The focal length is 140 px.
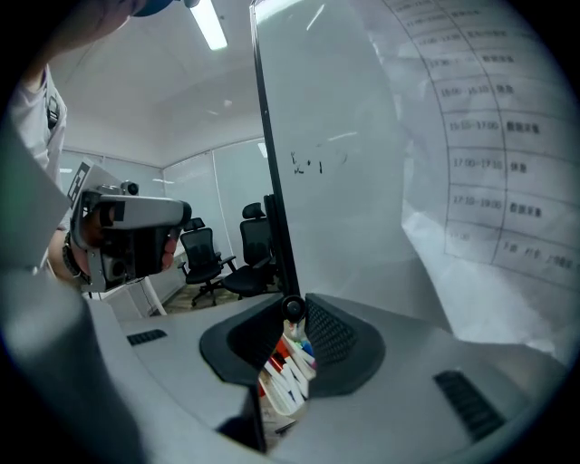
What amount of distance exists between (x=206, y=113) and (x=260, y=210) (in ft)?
7.733

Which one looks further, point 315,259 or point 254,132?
point 254,132

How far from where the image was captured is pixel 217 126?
1971 millimetres

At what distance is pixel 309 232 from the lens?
144 millimetres

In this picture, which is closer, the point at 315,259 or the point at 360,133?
the point at 360,133

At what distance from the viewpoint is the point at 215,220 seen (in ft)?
7.515

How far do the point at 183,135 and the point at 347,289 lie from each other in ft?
11.191

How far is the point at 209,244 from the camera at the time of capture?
6.294ft

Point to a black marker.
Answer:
(293, 310)

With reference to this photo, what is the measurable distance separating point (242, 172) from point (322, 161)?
2448 millimetres

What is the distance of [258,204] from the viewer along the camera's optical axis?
5.366 ft

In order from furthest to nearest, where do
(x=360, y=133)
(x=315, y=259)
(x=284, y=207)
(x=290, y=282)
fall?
1. (x=290, y=282)
2. (x=284, y=207)
3. (x=315, y=259)
4. (x=360, y=133)

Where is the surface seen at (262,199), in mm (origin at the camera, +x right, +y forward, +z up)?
(-526, 2279, 501)

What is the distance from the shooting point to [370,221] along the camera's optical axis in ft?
0.267

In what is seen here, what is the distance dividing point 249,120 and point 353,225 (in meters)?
2.833

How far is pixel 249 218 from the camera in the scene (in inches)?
67.46

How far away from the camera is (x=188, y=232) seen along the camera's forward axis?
1826mm

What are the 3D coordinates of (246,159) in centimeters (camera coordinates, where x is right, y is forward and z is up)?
(-79.7, 214.6, 121.0)
